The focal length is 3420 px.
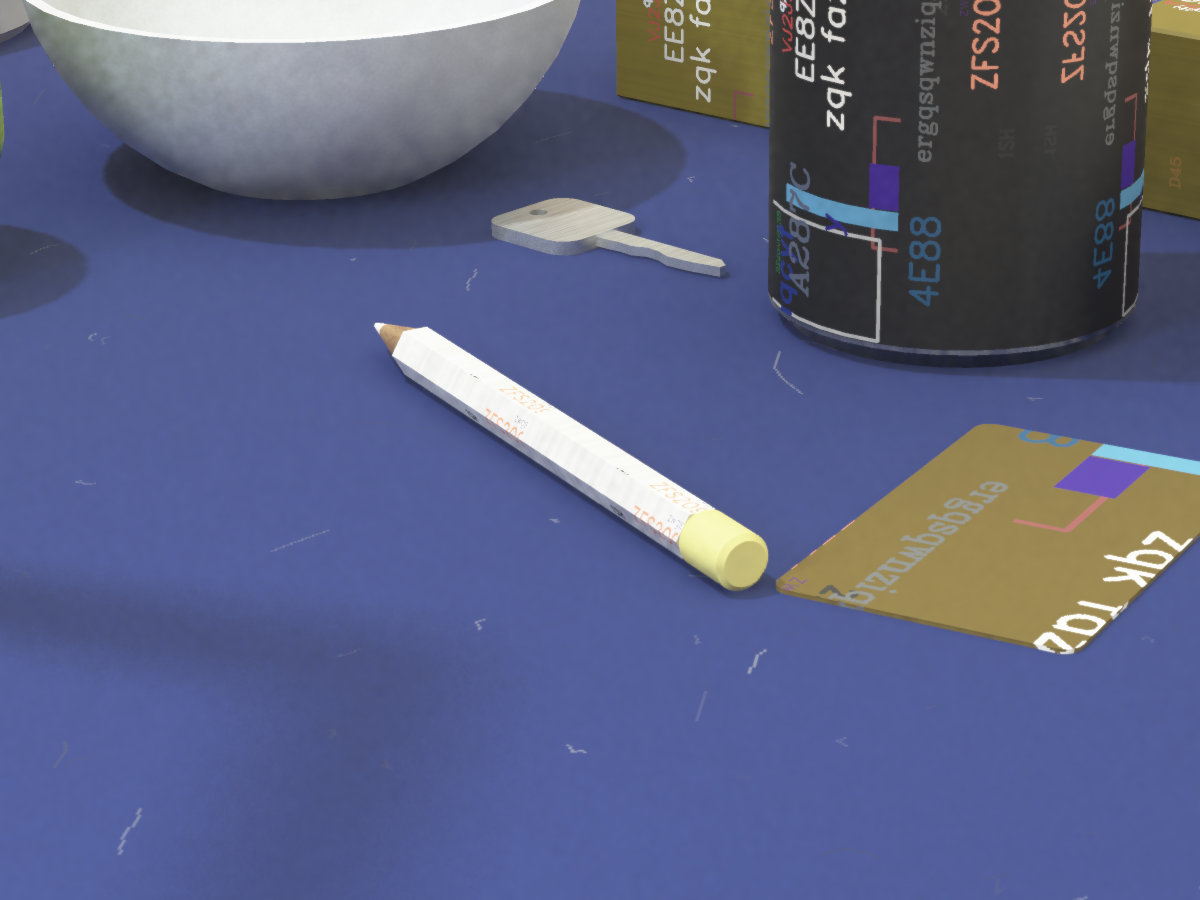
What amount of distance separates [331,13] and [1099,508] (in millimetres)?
308

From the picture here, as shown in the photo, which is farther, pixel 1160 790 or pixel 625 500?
pixel 625 500

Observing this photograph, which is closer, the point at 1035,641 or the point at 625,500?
the point at 1035,641

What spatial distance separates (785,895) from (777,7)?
0.242 metres

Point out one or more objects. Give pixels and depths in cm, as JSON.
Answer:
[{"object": "pencil", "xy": [581, 458], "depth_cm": 59.8}, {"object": "bowl", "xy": [302, 88], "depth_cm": 72.5}]

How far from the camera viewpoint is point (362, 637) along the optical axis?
0.548 m

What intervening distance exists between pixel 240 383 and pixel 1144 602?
0.191 m

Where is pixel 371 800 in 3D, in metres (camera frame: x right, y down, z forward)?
(-0.033, 0.051, 0.495)

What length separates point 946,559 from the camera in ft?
1.880

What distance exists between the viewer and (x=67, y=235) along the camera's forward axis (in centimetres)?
74.6

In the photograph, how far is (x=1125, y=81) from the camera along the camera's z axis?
0.652 metres

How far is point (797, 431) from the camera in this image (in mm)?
631

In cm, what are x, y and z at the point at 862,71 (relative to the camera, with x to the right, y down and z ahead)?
(4.9, -7.1, 64.3)

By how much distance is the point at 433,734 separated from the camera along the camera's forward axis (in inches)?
20.29

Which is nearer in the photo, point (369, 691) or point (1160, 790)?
point (1160, 790)

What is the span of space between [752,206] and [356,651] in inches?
9.61

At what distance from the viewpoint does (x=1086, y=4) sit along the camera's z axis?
0.638m

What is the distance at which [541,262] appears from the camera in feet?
2.378
